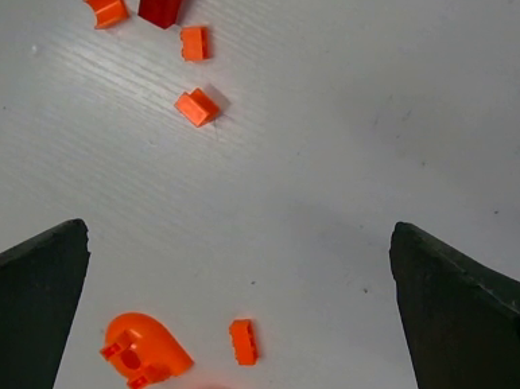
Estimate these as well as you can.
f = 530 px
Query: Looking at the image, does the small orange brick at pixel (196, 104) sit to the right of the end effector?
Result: no
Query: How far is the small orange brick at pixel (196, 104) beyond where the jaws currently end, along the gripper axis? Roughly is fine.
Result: 10 centimetres along the approach axis.
